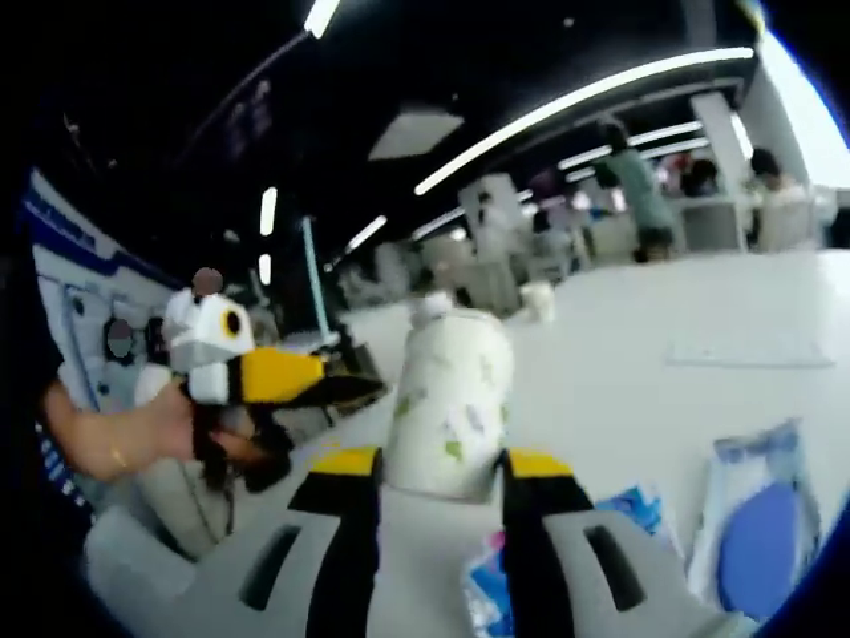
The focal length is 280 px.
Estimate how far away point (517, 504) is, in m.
0.075
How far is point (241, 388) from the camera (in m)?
0.126
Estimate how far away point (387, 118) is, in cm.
242.6
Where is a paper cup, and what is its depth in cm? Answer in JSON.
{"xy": [446, 437], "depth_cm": 10.0}
